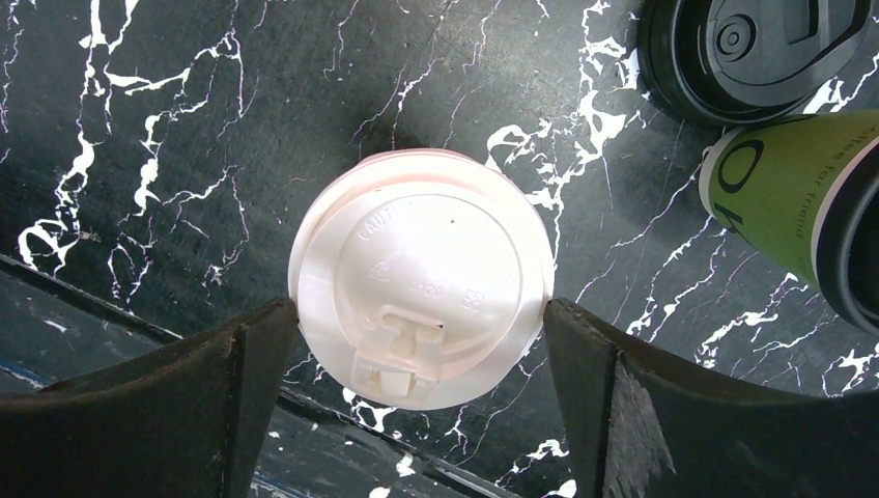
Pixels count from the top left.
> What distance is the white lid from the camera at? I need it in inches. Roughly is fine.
5
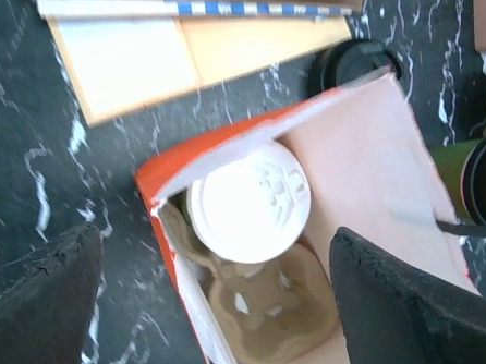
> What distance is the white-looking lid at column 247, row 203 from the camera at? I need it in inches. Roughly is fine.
13
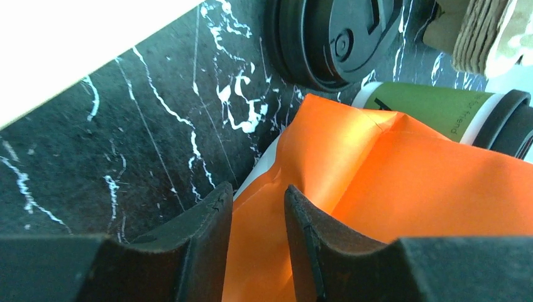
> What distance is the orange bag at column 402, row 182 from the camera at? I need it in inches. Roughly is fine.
5
